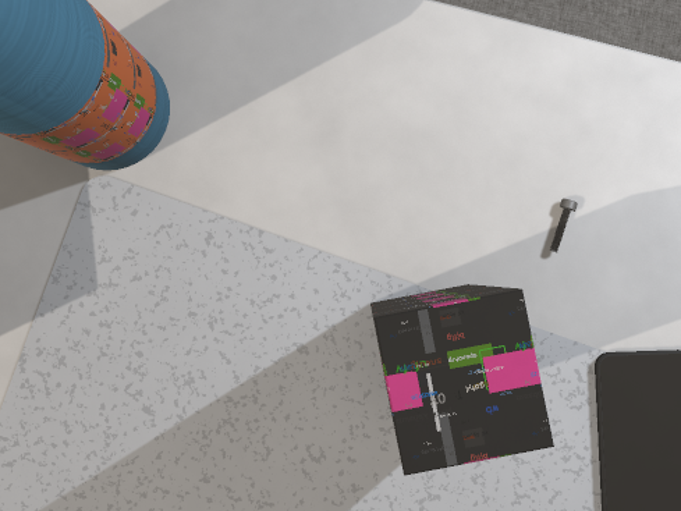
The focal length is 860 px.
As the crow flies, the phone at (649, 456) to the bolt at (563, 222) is 17 cm.
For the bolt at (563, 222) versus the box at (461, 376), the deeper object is the bolt.
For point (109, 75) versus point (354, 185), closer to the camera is point (109, 75).
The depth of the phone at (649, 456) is 59 cm.
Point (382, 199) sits 61 cm from the camera.
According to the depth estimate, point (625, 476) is 59 cm from the camera.
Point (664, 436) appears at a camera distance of 59 cm.
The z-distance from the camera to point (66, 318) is 61 cm.
